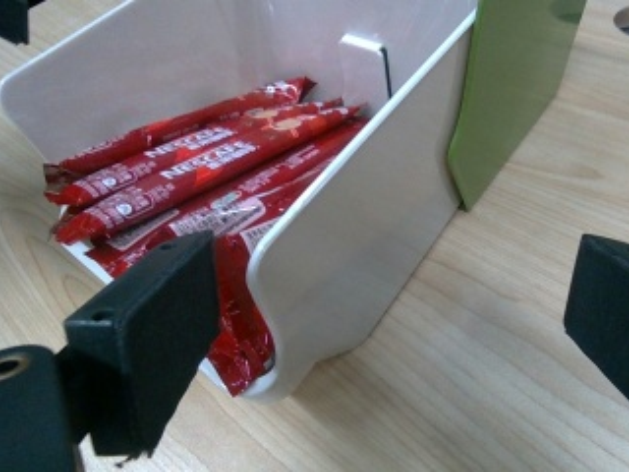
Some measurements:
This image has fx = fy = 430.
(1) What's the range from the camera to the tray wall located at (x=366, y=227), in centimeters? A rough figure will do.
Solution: 14 cm
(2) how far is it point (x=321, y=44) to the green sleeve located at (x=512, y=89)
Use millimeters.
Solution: 96 mm
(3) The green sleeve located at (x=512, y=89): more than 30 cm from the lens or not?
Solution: No
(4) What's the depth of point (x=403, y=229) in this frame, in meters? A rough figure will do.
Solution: 0.17 m
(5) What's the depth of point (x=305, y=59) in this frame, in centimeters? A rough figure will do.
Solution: 23 cm
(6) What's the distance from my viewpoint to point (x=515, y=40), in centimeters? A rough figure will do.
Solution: 16 cm
